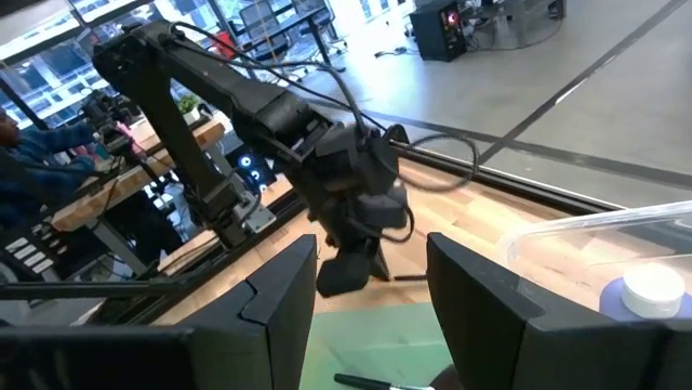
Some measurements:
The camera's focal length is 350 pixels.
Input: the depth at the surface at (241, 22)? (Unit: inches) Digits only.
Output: 173.8
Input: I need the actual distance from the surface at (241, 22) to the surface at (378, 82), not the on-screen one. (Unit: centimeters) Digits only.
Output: 204.4
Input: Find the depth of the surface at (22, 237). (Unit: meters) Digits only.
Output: 1.433
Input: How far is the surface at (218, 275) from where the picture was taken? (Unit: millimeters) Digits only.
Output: 667
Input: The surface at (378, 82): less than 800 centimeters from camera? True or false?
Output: true
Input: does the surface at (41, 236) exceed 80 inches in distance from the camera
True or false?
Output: false
